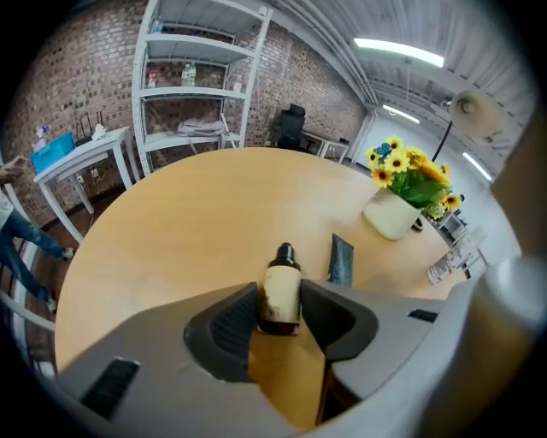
**Question:** Depth of the small brown bottle near <279, 295> from the viewer?
**Answer:** 90 millimeters.

**Question:** Please tell me the depth of the point at <281, 121> as seen from the camera.
**Answer:** 1801 millimeters.

**Question:** What's the range from the camera to the point at <322, 156>?
**Answer:** 2264 millimeters.

**Question:** So how far away from us is the point at <326, 290> in this picture?
**Answer:** 78 millimeters.

**Question:** Tell me how far into the scene the point at <167, 138> sits, measured from the camera.
**Answer:** 861 millimeters.

**Question:** Give me the range from the camera to the point at <260, 274>.
**Answer:** 121 millimeters.

